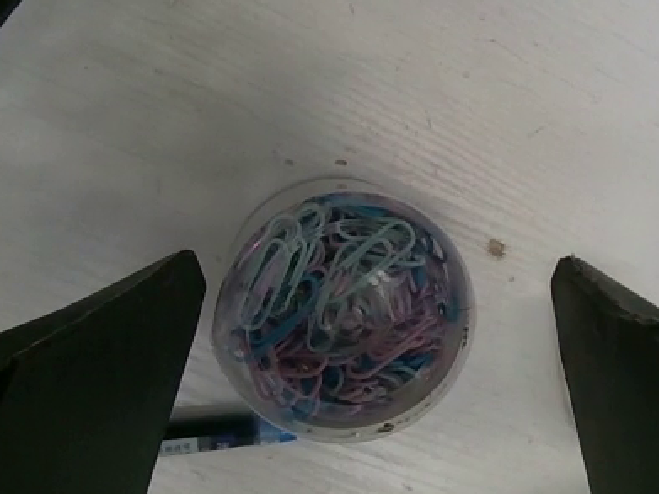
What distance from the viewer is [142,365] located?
0.125 meters

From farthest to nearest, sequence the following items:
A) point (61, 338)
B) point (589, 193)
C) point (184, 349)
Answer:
point (589, 193) > point (184, 349) > point (61, 338)

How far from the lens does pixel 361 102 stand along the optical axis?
19.3cm

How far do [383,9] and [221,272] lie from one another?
91 mm

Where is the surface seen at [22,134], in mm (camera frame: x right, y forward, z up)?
(-83, 188, 31)

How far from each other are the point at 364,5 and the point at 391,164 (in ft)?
0.155

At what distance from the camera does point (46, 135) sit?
188 mm

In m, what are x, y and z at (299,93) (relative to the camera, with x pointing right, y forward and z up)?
(-0.009, 0.191, 0.045)

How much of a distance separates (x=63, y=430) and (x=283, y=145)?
0.113m

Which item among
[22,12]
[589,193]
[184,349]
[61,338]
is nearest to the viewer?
[61,338]

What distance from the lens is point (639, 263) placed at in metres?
0.210

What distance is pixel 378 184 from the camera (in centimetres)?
19.8

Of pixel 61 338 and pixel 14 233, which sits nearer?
pixel 61 338

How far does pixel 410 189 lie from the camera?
19.9 centimetres

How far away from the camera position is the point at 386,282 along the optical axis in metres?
0.151

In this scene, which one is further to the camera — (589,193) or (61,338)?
(589,193)

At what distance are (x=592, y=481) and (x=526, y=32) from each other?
0.433ft

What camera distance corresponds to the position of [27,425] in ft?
0.293

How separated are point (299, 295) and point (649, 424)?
0.081m

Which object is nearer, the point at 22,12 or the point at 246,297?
the point at 246,297

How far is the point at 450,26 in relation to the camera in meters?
0.191

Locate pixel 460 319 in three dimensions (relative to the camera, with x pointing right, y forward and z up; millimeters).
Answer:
(32, 158, -17)

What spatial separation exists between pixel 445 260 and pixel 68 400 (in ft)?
0.279
